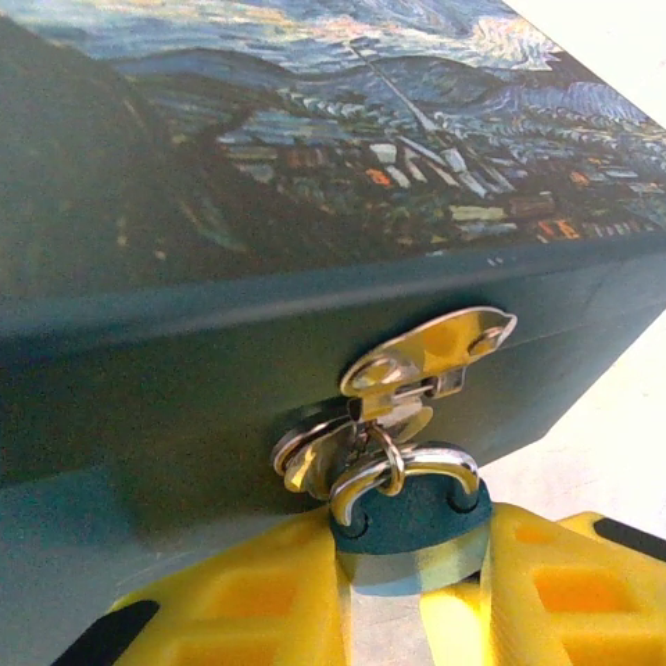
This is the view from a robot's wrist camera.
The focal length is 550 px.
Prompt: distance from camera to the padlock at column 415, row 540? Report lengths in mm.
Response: Approximately 76 mm

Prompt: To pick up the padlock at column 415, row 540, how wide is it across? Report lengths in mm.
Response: Approximately 24 mm

